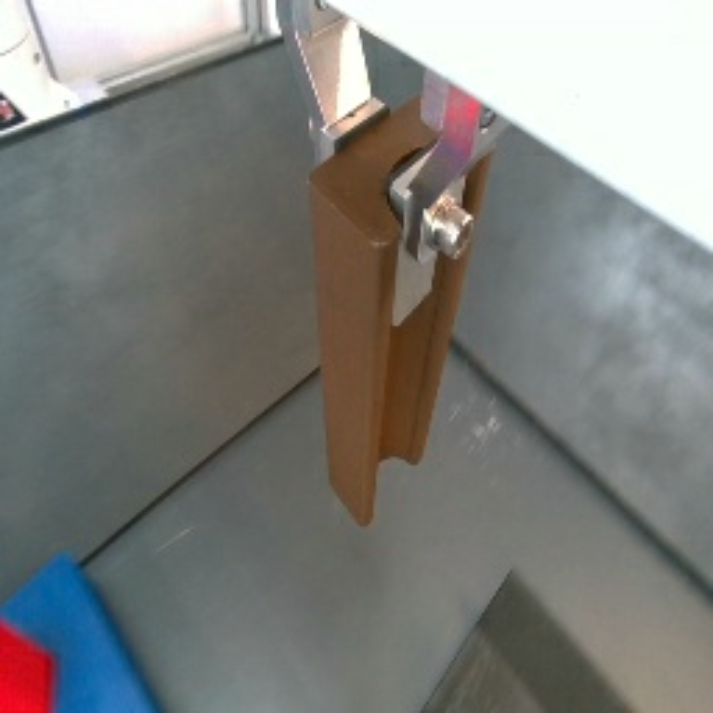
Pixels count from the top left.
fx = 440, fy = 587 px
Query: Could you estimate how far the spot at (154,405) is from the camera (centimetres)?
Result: 33.0 cm.
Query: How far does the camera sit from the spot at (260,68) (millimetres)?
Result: 370 mm.
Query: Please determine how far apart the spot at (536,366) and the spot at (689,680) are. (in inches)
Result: 7.7 in.
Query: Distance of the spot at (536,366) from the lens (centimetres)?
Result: 39.0 cm.
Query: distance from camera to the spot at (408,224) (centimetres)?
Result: 11.3 cm.
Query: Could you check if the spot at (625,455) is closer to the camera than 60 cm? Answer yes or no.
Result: Yes.
